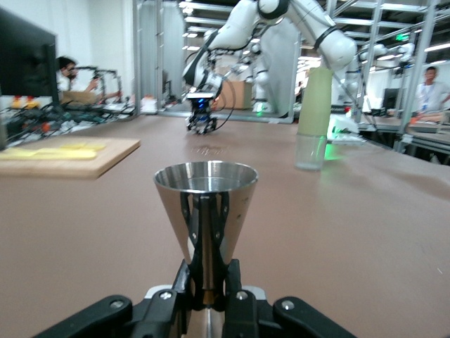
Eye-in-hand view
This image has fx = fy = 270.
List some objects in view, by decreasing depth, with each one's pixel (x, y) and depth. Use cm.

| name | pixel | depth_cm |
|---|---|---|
| black monitor | [28, 66] | 116.4 |
| wooden cutting board | [115, 150] | 65.3 |
| yellow plastic object | [77, 146] | 63.7 |
| yellow plastic object | [14, 153] | 55.6 |

